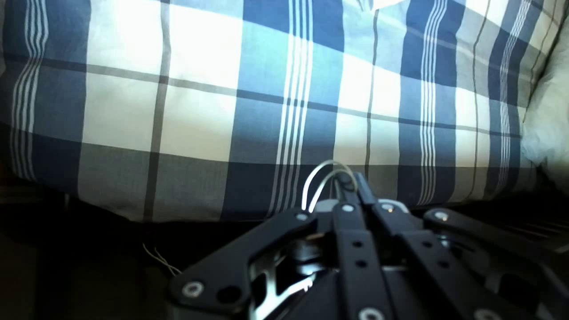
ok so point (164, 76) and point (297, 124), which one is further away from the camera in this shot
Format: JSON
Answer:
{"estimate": "point (297, 124)"}
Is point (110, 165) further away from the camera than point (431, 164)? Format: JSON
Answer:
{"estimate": false}
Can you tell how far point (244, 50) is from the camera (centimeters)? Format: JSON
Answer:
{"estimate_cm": 36.9}
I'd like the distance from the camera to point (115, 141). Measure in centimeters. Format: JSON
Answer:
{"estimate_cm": 34.9}
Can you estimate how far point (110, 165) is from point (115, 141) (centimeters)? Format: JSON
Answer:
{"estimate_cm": 2.7}
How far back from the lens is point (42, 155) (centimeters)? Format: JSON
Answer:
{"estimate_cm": 36.1}
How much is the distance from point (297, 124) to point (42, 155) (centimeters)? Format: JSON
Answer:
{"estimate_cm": 29.4}
